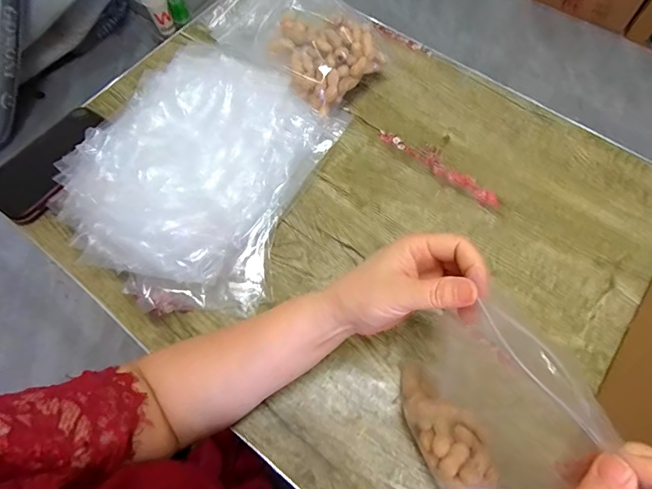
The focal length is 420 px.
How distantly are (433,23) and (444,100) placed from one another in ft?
4.341

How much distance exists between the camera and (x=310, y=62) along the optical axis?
1.711ft

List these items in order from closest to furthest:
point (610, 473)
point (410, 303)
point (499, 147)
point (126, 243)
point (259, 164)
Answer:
1. point (610, 473)
2. point (410, 303)
3. point (126, 243)
4. point (259, 164)
5. point (499, 147)

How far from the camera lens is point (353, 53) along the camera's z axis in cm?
51.6

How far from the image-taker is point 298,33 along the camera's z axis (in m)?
0.545

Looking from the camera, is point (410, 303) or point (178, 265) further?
point (178, 265)

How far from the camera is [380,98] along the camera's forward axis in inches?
22.29

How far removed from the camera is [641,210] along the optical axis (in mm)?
486

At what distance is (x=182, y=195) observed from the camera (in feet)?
1.517

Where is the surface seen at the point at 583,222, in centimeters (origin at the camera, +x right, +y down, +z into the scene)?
(30.2, -2.6, 48.6)

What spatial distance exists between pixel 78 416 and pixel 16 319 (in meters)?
1.149

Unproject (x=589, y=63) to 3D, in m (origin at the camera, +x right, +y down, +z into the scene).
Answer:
(1.022, -0.699, 1.609)

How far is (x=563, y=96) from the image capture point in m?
1.425

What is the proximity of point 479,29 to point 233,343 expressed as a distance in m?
1.717

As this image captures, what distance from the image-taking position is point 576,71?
159.9 centimetres

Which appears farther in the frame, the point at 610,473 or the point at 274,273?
the point at 274,273

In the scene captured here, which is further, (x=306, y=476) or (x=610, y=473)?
(x=306, y=476)

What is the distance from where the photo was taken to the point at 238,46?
21.08 inches

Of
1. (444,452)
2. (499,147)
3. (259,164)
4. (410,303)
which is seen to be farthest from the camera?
(499,147)

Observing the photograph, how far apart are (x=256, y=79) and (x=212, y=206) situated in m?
0.177

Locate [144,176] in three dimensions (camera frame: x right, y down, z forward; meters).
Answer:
(-0.203, -0.076, 0.464)

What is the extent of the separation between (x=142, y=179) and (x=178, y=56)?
19.7 cm

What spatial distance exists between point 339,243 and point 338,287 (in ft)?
0.530
